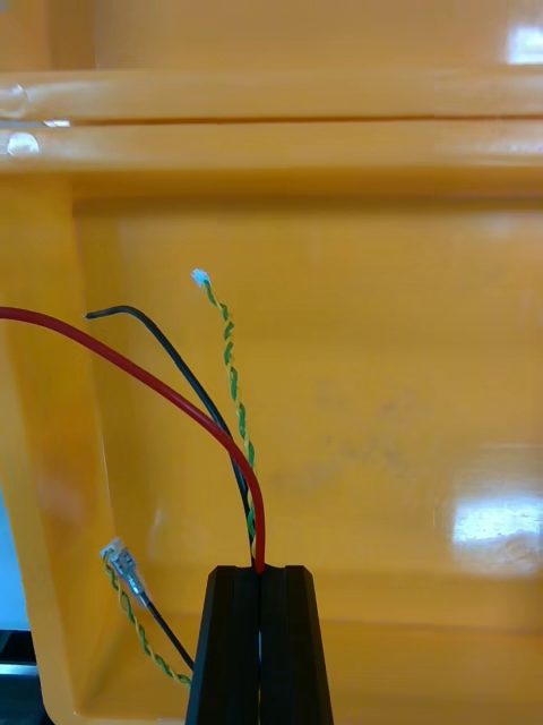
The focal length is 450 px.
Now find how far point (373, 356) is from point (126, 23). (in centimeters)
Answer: 19.5 centimeters
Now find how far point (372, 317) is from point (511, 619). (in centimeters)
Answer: 22.5 centimeters
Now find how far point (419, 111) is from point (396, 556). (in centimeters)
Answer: 24.3 centimeters
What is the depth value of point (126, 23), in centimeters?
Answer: 19.7 centimeters
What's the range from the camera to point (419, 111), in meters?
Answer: 0.146 meters
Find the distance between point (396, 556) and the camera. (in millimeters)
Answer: 276 millimeters
